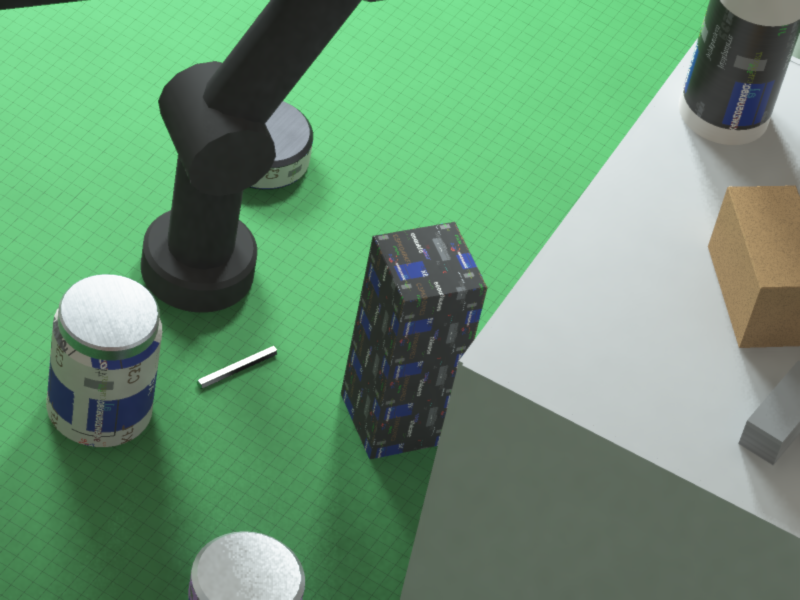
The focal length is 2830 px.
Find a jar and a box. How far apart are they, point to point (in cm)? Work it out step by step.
Jar: at (104, 361), depth ≈ 212.5 cm
Box: at (410, 336), depth ≈ 212.8 cm
Offset across the image ≈ 23.1 cm
Depth offset = 212.8 - 212.5 = 0.3 cm
Total distance = sqrt(offset across the image^2 + depth offset^2) = sqrt(23.1^2 + 0.3^2) = 23.1 cm
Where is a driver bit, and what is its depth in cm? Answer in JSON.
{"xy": [237, 367], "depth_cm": 226.7}
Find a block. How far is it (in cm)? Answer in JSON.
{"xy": [775, 420], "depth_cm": 180.2}
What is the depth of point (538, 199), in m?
2.451
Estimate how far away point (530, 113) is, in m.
2.521
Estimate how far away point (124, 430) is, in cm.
218.9
